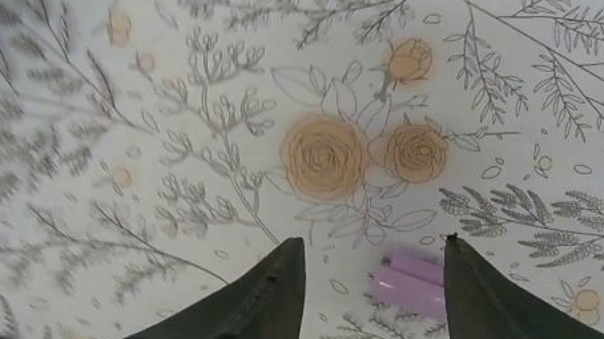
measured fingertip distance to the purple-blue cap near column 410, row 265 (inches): 4
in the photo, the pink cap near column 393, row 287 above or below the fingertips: below
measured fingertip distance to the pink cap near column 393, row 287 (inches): 4
